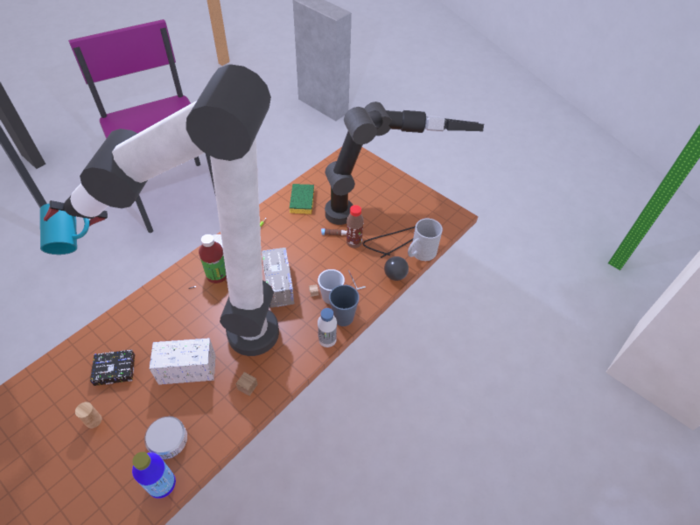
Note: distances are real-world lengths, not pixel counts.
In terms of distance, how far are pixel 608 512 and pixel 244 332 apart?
160.2cm

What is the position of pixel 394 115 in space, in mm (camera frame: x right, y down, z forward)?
(123, -409, 1486)

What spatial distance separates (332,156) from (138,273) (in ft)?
4.376

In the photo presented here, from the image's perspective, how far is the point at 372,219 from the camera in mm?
1596

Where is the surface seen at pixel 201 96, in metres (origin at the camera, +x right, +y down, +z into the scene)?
(-0.213, -0.239, 0.766)

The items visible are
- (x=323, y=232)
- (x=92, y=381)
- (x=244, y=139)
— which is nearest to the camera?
(x=244, y=139)

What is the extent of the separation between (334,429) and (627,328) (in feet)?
4.708

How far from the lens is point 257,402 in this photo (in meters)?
1.232

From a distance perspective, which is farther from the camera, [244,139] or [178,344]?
[178,344]

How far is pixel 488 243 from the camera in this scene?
2.765 meters

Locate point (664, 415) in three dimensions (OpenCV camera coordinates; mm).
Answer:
(1306, 634, 2211)

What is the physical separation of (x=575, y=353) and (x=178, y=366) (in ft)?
6.031

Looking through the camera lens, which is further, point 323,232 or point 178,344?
point 323,232

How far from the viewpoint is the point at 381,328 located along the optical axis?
2432 mm

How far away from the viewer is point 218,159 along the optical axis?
0.842 metres

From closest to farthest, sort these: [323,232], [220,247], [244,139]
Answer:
1. [244,139]
2. [220,247]
3. [323,232]

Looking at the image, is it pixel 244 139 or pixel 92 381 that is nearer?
pixel 244 139

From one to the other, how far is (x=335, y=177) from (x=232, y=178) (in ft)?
1.999

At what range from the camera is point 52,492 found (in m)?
1.100

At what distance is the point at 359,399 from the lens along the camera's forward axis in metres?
2.218

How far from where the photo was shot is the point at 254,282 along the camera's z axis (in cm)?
111.6

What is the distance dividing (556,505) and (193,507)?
1.341 meters

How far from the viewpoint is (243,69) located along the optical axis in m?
0.799
